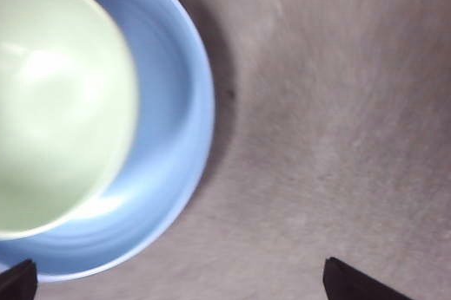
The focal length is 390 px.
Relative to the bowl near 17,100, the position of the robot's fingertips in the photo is lower.
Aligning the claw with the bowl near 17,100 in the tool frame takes 10.8 cm left and 2.6 cm up.
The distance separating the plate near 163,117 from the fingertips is 14.1 cm.
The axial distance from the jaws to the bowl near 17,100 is 15.8 cm.
